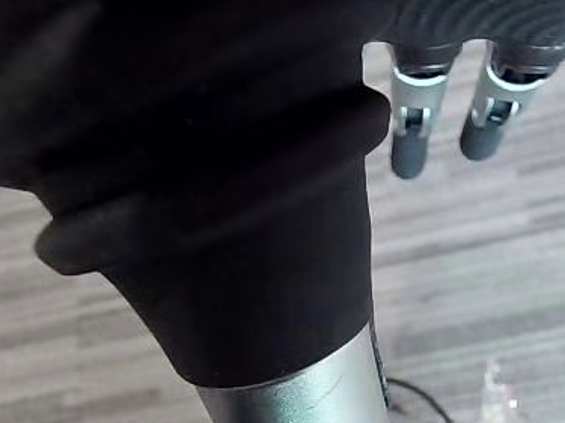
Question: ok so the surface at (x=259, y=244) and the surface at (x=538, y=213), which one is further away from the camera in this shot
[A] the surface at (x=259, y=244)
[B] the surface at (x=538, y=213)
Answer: [B]

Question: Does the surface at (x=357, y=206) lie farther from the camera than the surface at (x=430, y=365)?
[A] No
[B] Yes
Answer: [A]

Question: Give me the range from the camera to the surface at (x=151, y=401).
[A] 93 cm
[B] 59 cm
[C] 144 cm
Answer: [B]

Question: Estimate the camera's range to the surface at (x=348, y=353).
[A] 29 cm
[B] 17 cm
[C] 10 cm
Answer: [C]

